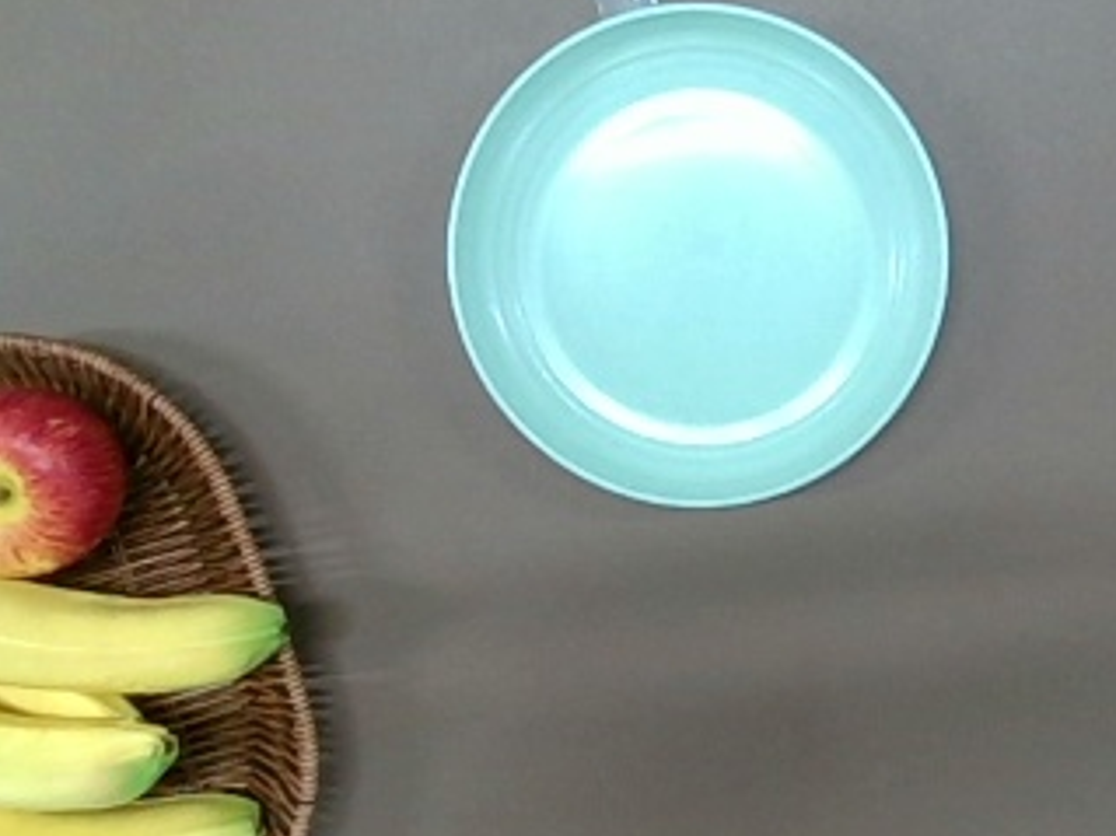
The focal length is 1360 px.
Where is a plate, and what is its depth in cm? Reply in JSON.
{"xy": [697, 246], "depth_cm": 55.3}
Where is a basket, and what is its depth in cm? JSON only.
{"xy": [183, 536], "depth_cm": 57.6}
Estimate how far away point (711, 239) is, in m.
0.552
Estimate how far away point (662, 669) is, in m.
0.587
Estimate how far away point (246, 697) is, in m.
0.586
